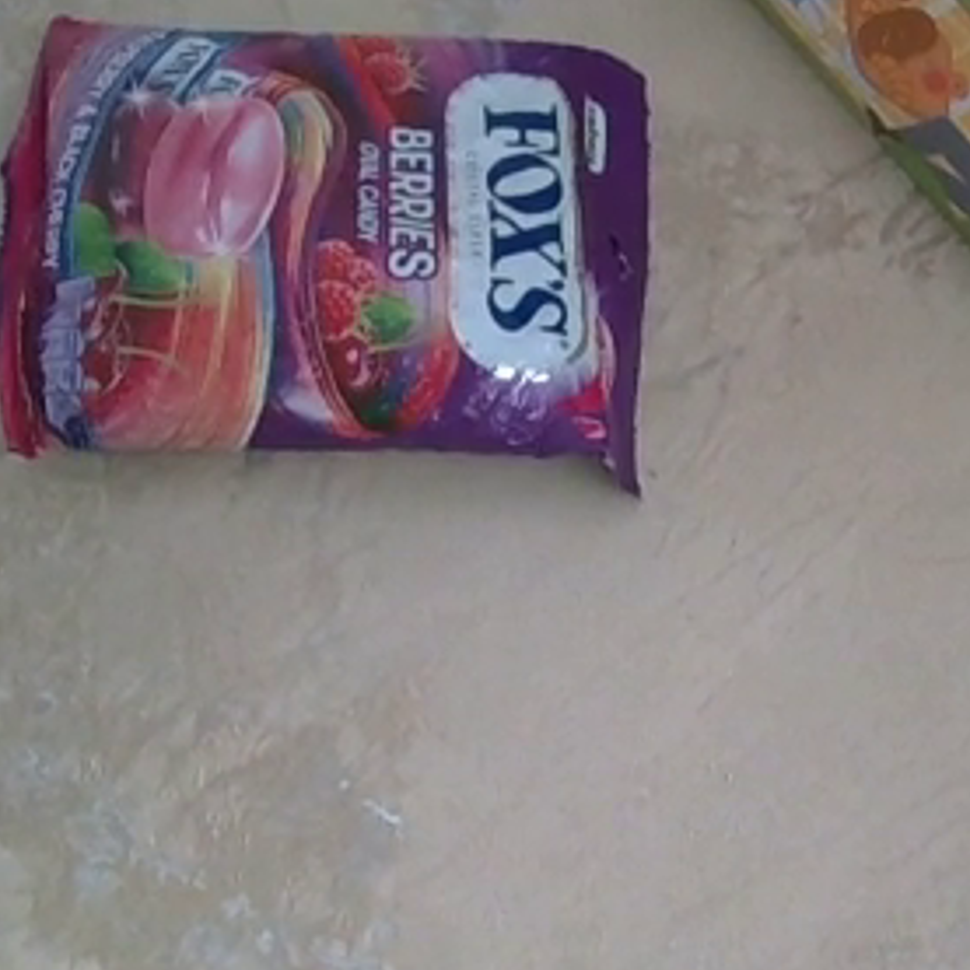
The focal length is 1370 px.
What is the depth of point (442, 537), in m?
0.34
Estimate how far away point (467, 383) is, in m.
0.32
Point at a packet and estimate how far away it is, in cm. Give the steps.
Pixel: (285, 243)
Edge pixels: (2, 237), (646, 270)
Span in the image = √((646 − 2)² + (270 − 237)²) = 645 px
Actual span ≈ 15.9 cm
Distance from the camera = focal length × actual span / span in the image = 1370 × 15.9 / 645 = 33.8 cm
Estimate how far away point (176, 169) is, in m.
0.33
